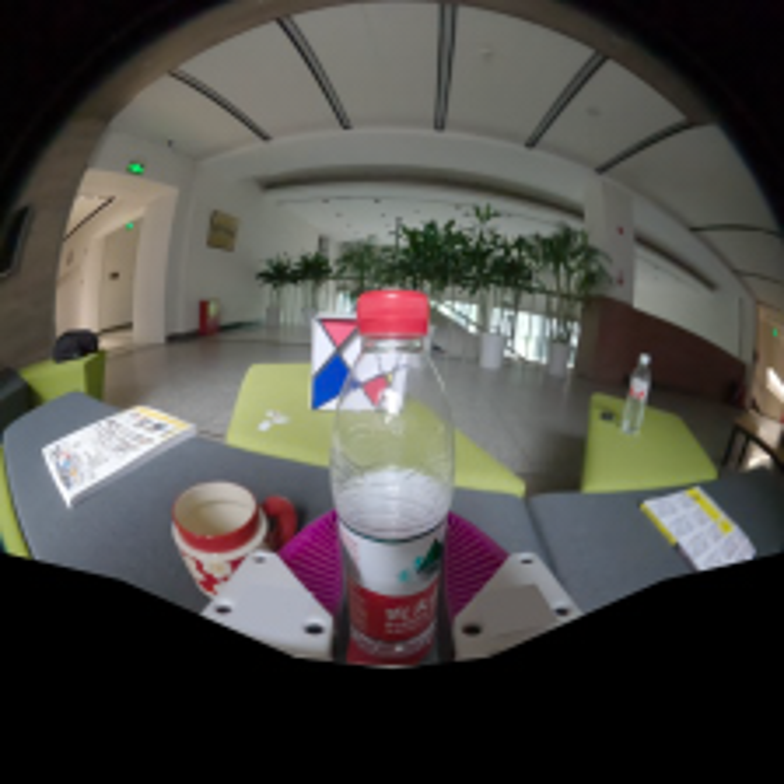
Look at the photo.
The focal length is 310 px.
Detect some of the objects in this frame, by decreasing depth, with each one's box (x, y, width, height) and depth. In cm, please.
1. green potted plant: [294, 252, 38, 70], 552.7 cm
2. green potted plant: [256, 256, 42, 70], 545.7 cm
3. framed wall picture: [206, 210, 32, 42], 421.5 cm
4. red fire extinguisher box: [200, 301, 20, 35], 416.6 cm
5. green potted plant: [458, 206, 50, 162], 324.1 cm
6. green potted plant: [528, 224, 84, 154], 309.6 cm
7. colorful geometric box: [312, 312, 48, 98], 64.4 cm
8. green ottoman: [224, 364, 301, 133], 63.8 cm
9. red and white mug: [172, 483, 126, 115], 20.3 cm

